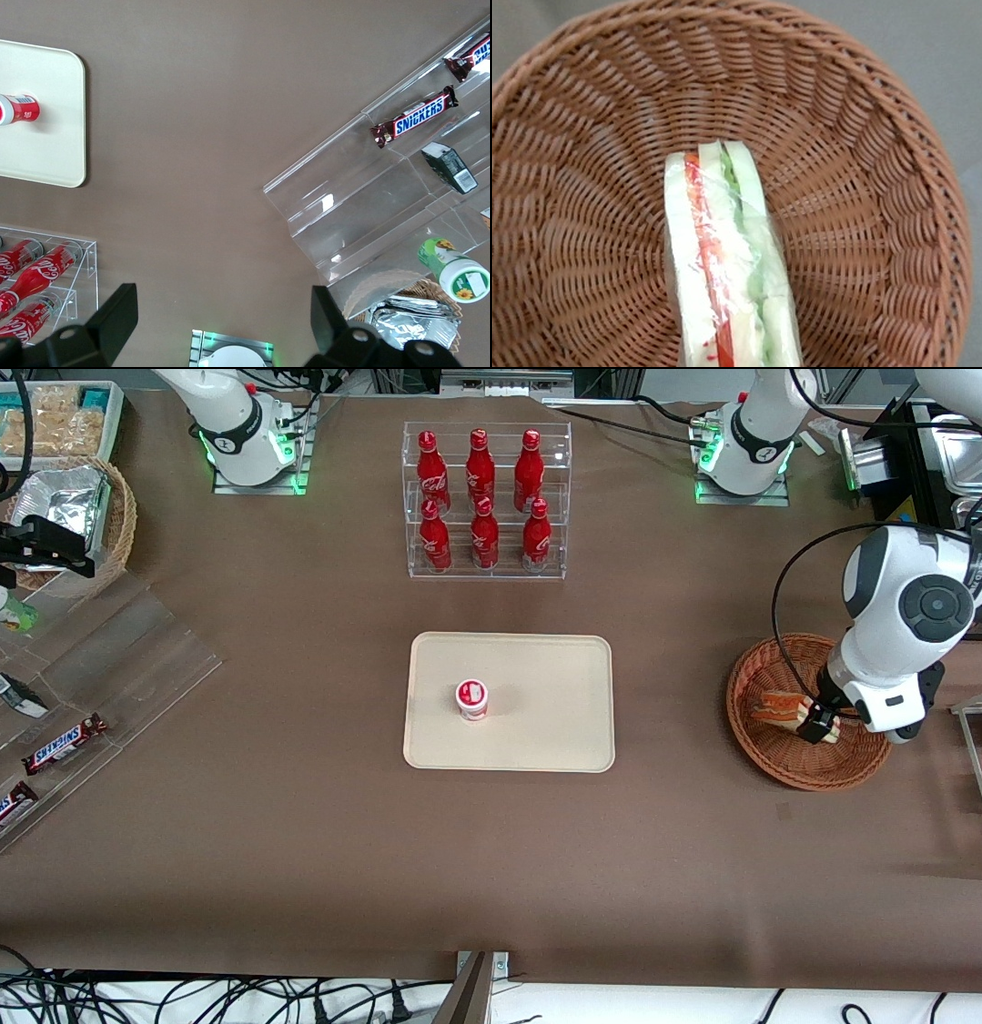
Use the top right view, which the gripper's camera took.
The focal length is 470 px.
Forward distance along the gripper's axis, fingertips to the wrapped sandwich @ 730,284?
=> 1.4in
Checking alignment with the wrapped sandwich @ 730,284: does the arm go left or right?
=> left
